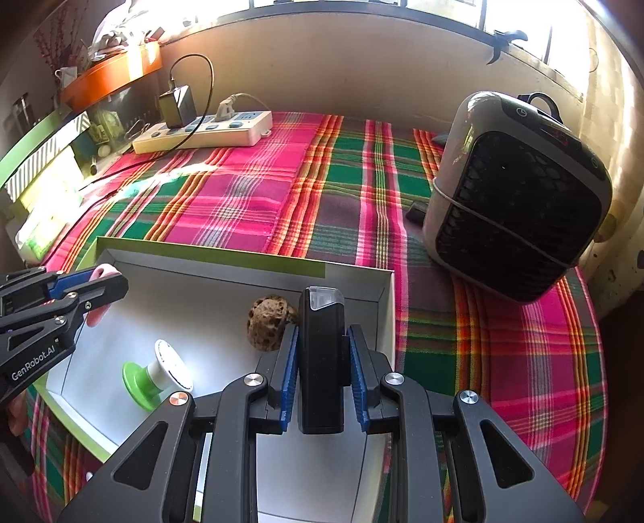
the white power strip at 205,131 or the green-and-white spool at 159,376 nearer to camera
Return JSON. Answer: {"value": "green-and-white spool"}
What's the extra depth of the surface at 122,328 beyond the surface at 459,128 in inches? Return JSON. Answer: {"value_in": 1.2}
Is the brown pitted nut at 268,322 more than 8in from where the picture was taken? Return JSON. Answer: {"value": false}
